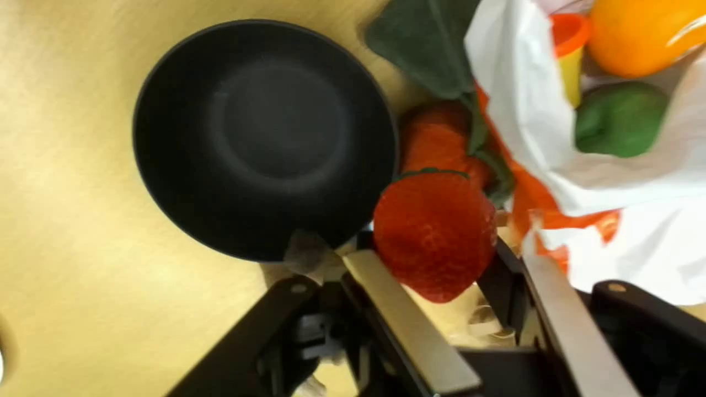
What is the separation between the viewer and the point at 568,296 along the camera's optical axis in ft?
0.357

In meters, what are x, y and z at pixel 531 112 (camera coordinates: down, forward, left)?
(-0.047, 0.213, -0.093)

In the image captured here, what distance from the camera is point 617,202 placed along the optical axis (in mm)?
208

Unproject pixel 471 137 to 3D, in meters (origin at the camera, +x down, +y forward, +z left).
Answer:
(-0.042, 0.268, -0.077)

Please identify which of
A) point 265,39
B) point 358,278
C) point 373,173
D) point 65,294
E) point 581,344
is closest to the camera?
point 581,344

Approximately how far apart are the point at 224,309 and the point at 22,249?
0.628 ft

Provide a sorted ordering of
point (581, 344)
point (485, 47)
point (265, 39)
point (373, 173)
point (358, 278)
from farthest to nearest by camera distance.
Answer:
1. point (373, 173)
2. point (265, 39)
3. point (485, 47)
4. point (358, 278)
5. point (581, 344)

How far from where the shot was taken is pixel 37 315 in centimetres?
42.1

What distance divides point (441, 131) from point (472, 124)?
0.023 meters

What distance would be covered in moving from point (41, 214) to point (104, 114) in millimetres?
123

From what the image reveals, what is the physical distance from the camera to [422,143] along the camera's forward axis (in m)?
0.270

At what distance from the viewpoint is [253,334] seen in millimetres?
95

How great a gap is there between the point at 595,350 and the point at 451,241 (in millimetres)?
56

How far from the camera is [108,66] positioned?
29.4cm

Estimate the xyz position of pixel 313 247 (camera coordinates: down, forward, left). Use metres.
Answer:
(0.033, 0.284, 0.030)

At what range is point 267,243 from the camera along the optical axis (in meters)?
0.320

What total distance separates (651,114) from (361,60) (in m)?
0.192

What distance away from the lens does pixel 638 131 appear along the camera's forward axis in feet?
0.834

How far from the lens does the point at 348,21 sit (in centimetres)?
28.2

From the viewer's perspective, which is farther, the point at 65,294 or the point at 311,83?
the point at 65,294

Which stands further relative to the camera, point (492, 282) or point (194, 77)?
point (194, 77)

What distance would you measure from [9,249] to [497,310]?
437 mm

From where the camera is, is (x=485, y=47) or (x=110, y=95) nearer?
(x=485, y=47)
